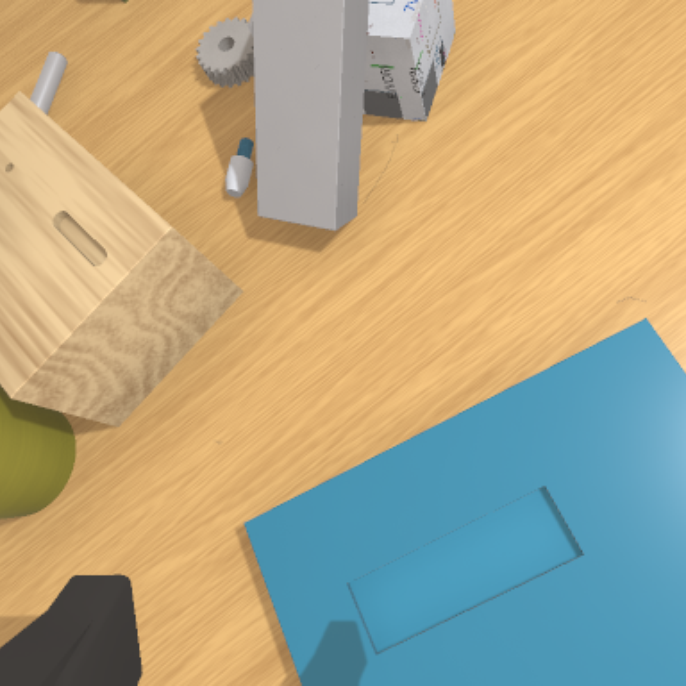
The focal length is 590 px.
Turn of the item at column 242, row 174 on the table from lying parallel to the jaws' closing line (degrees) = 79
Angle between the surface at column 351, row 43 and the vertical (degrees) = 1
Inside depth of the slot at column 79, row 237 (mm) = 5
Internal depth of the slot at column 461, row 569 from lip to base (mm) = 4
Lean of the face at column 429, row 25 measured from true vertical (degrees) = 0
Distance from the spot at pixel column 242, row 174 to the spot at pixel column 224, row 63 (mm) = 78
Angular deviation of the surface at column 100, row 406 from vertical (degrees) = 0
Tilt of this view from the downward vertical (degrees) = 23
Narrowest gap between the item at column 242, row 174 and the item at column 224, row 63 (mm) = 46
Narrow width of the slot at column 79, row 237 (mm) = 9
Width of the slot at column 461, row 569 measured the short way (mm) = 29
